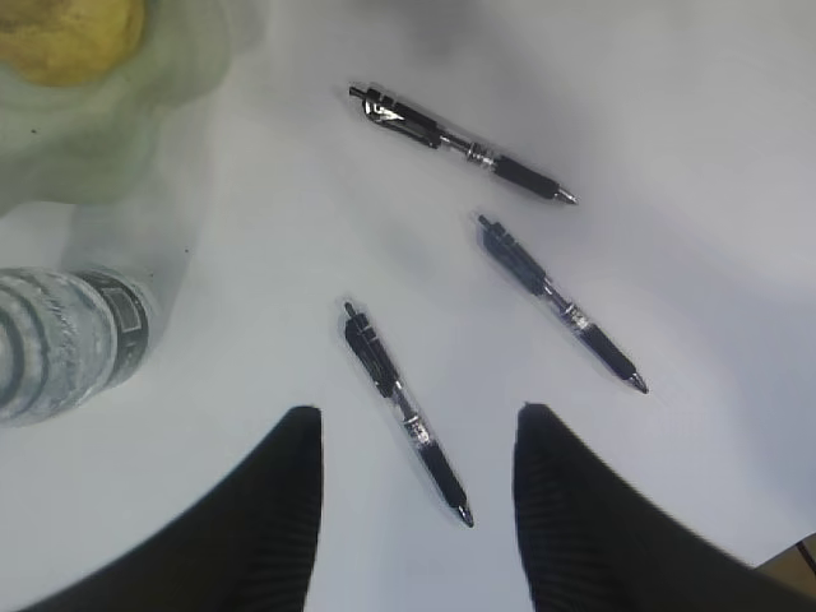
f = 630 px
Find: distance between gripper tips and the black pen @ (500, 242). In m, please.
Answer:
Approximately 0.257 m.
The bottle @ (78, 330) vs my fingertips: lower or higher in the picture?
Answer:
In the picture, the bottle @ (78, 330) appears higher than the fingertips.
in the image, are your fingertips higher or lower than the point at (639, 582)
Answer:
In the image, the fingertips appear higher than the point at (639, 582).
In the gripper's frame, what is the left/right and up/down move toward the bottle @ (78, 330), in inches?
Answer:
Go 4.9 in left and 1.0 in down.
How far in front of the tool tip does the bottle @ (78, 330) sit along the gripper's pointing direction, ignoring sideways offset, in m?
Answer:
Around 0.109 m to go.
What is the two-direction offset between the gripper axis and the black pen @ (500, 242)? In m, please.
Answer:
Go 0.050 m right and 0.035 m down.
